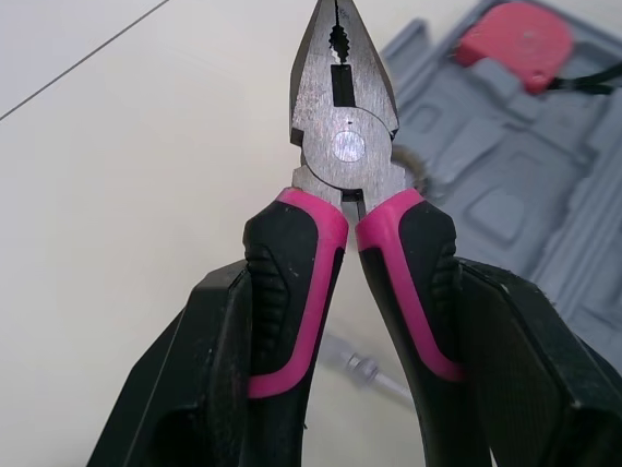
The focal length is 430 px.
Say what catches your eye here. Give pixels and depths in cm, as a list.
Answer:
- pliers [341, 143]: 9.1 cm

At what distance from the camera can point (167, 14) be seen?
304 mm

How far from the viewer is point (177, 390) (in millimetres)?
56

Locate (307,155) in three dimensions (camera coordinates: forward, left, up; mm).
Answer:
(90, 1, 16)

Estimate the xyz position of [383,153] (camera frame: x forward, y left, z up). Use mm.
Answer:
(91, -15, 17)

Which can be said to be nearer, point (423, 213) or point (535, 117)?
point (423, 213)

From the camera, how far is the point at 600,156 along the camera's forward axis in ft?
0.750

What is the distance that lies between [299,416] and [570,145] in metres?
0.240

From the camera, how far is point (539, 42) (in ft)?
0.839

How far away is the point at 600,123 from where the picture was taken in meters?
0.241

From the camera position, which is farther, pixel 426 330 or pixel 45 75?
pixel 45 75

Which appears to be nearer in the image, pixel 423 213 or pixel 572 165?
pixel 423 213

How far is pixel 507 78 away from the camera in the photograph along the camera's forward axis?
0.824 feet

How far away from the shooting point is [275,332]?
7.7cm

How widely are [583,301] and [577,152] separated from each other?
8.9 centimetres

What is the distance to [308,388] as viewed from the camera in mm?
79

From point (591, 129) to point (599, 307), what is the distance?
0.105 metres

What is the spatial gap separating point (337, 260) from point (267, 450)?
0.036 metres
